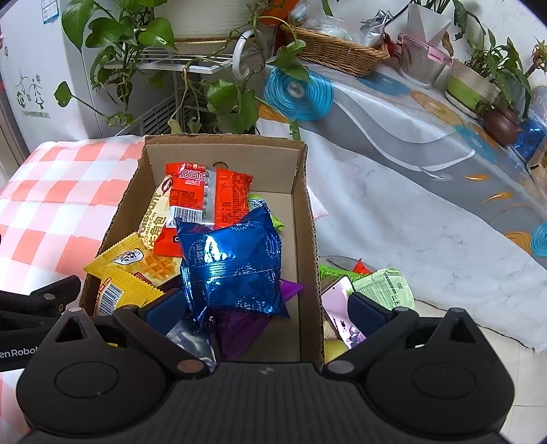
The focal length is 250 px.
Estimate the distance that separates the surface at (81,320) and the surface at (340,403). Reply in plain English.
The distance from the surface at (81,320) to the surface at (340,403) is 85 millimetres.
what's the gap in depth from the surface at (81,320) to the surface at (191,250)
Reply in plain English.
Behind the surface at (81,320), at a greater camera distance, sits the surface at (191,250), by 107 millimetres.
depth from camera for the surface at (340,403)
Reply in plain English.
Relative to the camera, the surface at (340,403) sits at a depth of 43 millimetres.
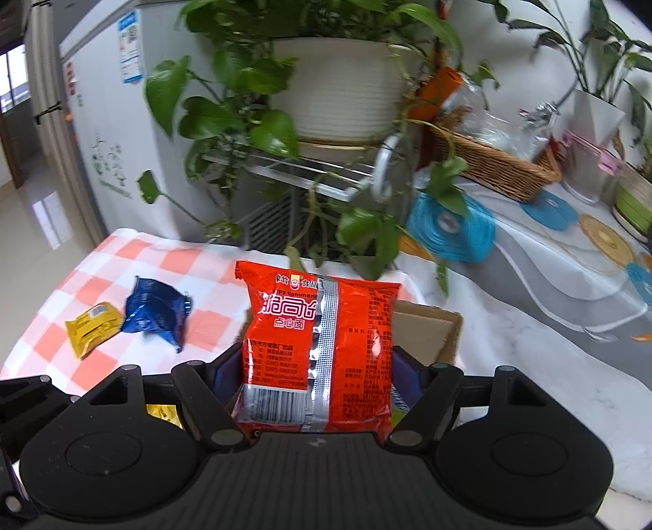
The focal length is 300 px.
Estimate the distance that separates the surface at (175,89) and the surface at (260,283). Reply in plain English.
The distance from the surface at (175,89) to the surface at (260,283) is 241 millimetres.
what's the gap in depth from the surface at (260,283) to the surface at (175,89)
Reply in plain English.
Behind the surface at (260,283), at a greater camera distance, sits the surface at (175,89), by 99 millimetres.
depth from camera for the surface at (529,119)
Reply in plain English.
Relative to the camera, the surface at (529,119) sits at a depth of 342 millimetres.
